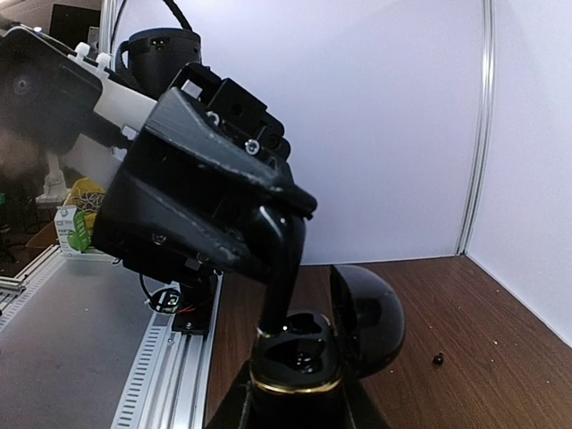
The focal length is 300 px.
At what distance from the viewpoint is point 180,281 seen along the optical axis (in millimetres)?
146

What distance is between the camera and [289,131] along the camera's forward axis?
2.289 feet

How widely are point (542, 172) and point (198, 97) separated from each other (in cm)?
75.7

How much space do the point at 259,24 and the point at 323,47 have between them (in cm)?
16.0

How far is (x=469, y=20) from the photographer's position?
631 millimetres

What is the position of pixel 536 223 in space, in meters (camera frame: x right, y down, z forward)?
(0.593, 0.027, 0.562)

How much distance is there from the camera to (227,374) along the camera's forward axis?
16.35 inches

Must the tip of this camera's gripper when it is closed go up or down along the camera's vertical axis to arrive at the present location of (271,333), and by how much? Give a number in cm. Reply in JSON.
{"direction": "up", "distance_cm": 2.3}

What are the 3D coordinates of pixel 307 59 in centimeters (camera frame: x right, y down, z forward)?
(3.9, -35.5, 64.3)

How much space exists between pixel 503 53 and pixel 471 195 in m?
0.43

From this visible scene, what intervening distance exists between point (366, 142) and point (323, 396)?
72.3cm

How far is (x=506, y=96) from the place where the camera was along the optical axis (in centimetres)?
63.6

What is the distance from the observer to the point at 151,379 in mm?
382

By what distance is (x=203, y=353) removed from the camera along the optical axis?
44.9cm

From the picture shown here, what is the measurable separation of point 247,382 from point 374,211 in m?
0.76

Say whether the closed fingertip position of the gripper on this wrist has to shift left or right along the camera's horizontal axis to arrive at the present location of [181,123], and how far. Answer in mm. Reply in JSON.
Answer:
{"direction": "left", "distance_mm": 37}

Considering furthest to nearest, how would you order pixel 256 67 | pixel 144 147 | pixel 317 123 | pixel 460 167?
pixel 460 167, pixel 317 123, pixel 256 67, pixel 144 147

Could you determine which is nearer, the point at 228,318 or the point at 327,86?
the point at 228,318

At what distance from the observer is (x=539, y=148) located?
544 millimetres

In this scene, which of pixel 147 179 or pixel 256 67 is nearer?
pixel 147 179

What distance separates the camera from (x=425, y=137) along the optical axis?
0.74 meters

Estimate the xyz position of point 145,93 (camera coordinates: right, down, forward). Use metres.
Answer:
(-0.096, -0.079, 0.175)

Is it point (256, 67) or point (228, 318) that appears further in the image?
point (256, 67)

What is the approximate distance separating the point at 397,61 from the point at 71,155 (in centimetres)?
75.0

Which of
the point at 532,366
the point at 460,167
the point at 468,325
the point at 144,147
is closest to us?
the point at 144,147

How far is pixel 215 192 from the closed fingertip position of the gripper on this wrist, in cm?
8.3

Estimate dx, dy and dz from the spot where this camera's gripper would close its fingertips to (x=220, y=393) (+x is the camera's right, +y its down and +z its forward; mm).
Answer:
(-103, 207, 285)
